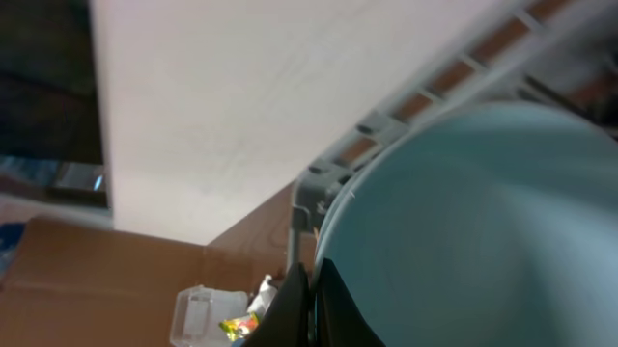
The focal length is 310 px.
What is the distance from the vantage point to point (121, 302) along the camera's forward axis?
43.67 inches

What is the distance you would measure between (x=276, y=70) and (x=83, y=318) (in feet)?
3.783

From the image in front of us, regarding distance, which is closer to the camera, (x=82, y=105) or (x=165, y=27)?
(x=165, y=27)

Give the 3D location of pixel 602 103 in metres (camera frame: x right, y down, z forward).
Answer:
(0.194, -0.045, 0.203)

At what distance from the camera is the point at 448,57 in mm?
224

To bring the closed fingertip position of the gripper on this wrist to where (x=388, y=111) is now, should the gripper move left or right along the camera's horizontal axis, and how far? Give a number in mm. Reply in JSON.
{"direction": "right", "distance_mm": 73}

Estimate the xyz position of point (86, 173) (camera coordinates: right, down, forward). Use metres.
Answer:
(-0.785, 0.004, 1.109)

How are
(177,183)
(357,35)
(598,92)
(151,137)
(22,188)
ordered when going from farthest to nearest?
(22,188)
(177,183)
(151,137)
(357,35)
(598,92)

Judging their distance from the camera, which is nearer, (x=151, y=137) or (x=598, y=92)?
(x=598, y=92)

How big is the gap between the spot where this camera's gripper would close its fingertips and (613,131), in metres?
0.226

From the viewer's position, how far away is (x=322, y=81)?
40.0cm

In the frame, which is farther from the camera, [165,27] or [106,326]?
[106,326]

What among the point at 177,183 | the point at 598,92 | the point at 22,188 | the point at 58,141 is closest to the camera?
the point at 598,92

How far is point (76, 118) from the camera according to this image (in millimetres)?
1171

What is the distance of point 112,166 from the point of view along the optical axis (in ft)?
2.214

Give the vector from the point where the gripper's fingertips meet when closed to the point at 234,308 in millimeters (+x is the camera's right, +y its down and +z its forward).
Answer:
(-165, 281, 623)

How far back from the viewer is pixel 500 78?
0.762 ft

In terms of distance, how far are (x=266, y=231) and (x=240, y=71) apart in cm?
42.4

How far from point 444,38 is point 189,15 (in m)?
0.270

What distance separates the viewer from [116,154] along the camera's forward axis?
626 mm

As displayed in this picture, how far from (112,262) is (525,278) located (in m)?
1.313

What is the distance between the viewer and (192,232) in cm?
113.9

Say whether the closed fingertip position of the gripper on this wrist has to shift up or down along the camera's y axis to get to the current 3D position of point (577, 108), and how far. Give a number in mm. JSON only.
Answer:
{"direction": "up", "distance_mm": 79}

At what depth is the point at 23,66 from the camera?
3.524 ft

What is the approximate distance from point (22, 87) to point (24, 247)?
22.60 inches

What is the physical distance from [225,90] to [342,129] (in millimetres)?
184

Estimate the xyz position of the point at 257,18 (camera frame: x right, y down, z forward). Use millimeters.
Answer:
(-51, -160, 326)
